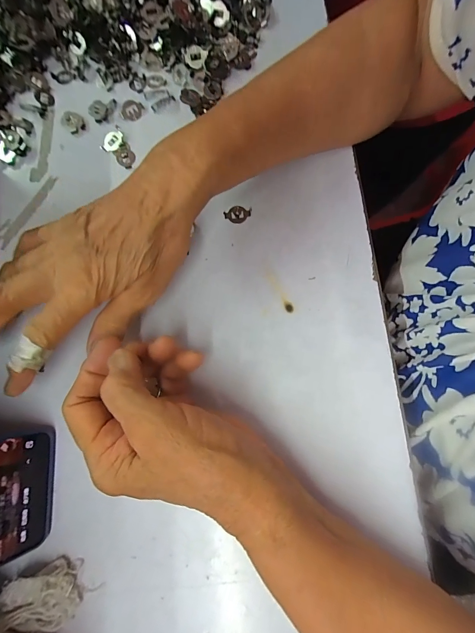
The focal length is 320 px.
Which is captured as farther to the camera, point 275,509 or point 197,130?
point 197,130

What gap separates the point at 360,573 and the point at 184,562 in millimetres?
120

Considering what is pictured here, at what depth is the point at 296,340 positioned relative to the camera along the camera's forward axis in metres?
0.251

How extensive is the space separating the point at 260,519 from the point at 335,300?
164 millimetres

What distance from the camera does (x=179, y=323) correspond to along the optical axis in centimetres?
24.9

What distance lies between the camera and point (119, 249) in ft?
0.637

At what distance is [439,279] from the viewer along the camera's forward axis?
0.845ft

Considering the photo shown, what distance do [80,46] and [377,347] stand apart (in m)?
0.379

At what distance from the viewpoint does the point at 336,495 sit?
0.226m

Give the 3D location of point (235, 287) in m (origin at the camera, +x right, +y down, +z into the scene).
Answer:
(-0.002, -0.023, 0.254)

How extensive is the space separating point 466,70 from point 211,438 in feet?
0.955

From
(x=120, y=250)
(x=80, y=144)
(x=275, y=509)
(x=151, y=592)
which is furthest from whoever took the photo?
(x=80, y=144)

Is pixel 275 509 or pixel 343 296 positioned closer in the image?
pixel 275 509

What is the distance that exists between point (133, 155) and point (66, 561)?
1.043ft

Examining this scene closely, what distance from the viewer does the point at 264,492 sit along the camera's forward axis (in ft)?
0.533

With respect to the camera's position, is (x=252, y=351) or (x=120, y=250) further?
(x=252, y=351)

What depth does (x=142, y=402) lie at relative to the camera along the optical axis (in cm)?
16.3

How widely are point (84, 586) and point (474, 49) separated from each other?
1.443ft

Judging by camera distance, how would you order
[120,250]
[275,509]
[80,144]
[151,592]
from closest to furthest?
[275,509]
[120,250]
[151,592]
[80,144]

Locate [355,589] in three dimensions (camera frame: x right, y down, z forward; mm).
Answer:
(59, 138, 162)

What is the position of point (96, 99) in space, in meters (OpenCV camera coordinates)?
(-0.130, -0.200, 0.295)

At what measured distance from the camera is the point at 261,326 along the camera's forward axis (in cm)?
25.1

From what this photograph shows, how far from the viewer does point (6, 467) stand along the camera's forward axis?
0.204m
